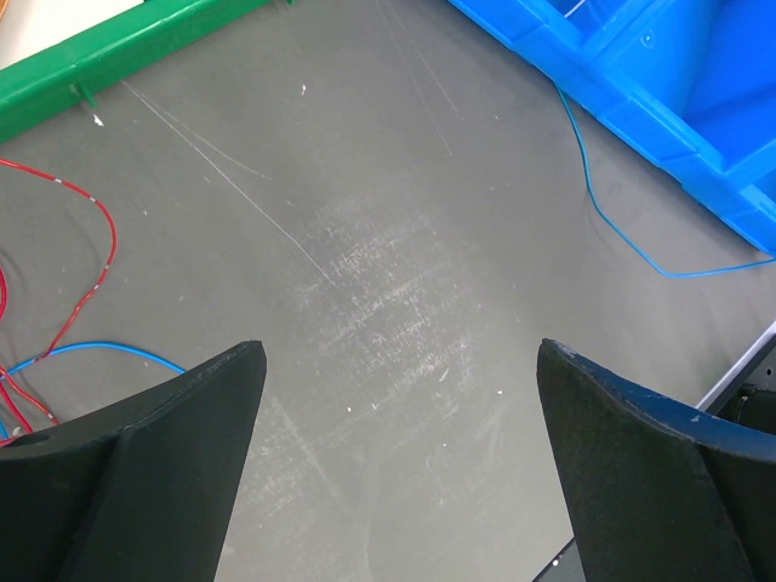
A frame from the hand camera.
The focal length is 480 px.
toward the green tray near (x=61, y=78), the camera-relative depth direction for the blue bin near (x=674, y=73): closer
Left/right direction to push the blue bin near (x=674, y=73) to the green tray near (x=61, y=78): left.
